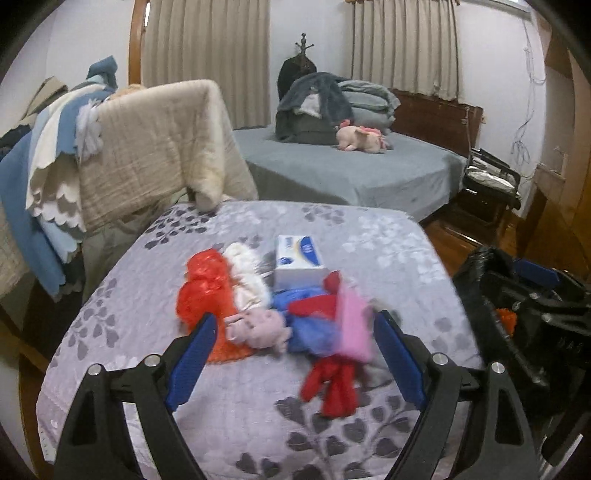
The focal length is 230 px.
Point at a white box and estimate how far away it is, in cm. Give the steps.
Location: (300, 267)
Opposite edges: (275, 263), (322, 263)
Size in the image = 322 − 275 = 47 px
Physical size ≈ 5.4 cm
Depth = focal length × physical size ÷ size in the image = 230 × 5.4 ÷ 47 = 26.4 cm
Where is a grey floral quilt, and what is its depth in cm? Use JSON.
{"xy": [245, 424], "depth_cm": 15.5}
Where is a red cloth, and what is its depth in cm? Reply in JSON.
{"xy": [337, 370], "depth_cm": 18.0}
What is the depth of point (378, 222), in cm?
42.8
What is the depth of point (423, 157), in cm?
124.7
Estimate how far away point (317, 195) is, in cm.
74.7
